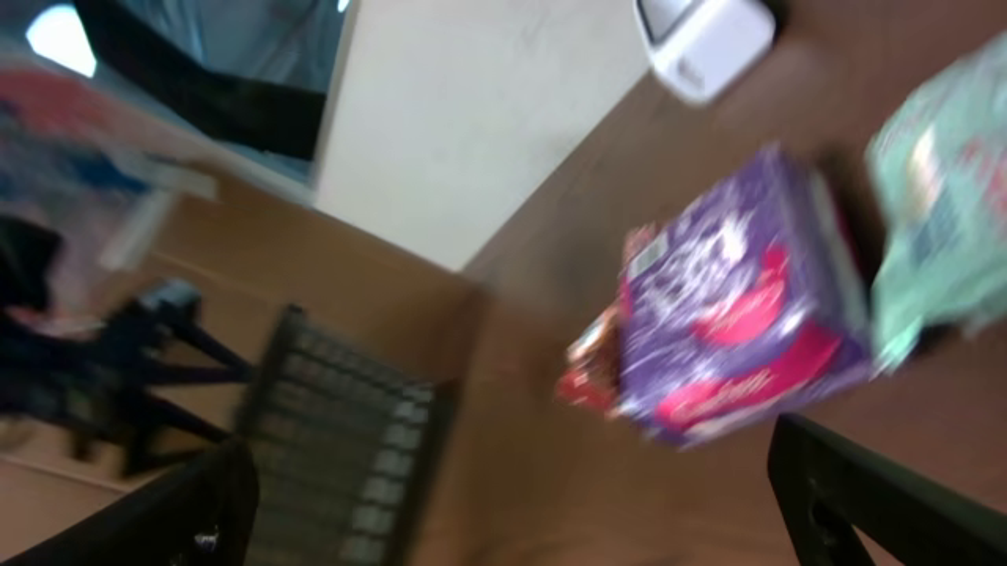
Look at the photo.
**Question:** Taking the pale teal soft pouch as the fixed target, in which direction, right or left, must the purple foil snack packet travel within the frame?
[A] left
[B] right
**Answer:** B

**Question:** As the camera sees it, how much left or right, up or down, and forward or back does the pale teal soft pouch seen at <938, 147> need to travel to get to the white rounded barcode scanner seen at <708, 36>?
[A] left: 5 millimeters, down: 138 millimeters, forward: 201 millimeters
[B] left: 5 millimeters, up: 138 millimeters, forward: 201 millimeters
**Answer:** B

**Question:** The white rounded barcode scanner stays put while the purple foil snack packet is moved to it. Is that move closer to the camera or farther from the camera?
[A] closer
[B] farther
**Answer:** B

